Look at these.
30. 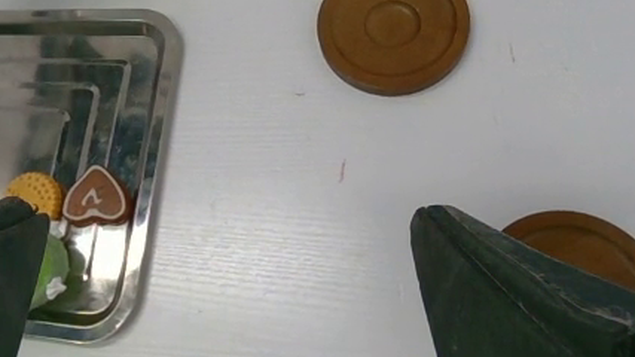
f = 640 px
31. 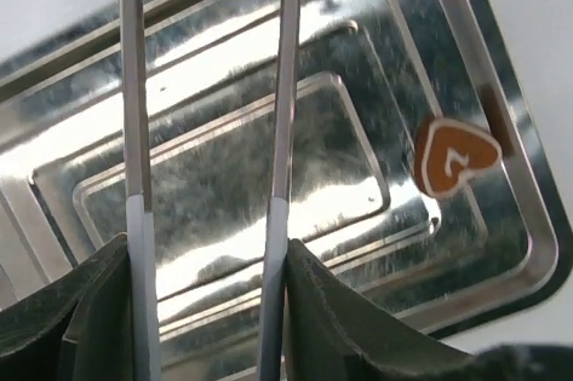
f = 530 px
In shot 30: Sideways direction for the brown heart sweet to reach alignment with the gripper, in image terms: right.
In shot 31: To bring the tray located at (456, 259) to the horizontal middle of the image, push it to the left.
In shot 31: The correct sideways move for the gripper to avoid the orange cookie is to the left.
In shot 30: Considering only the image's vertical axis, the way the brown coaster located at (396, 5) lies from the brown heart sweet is up.
